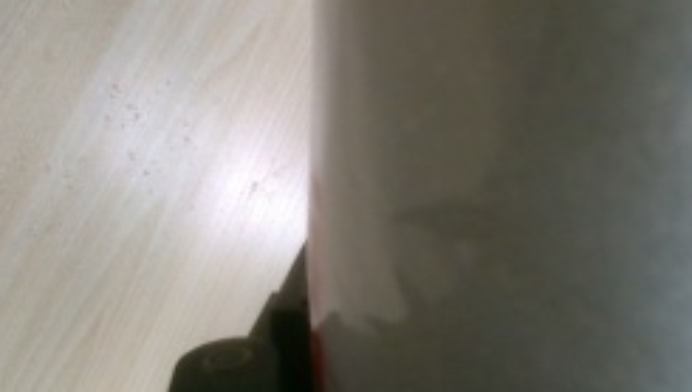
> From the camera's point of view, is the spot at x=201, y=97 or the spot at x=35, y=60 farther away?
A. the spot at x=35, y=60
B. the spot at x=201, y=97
B
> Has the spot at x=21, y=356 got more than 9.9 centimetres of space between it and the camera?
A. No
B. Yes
B
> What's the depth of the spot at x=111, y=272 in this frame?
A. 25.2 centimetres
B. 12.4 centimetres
A
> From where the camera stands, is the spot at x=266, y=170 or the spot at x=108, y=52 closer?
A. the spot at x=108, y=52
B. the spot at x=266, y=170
A
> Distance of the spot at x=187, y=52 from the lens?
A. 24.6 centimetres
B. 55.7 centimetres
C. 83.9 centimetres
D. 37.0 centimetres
A
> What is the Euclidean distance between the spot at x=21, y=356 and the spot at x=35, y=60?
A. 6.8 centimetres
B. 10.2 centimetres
B
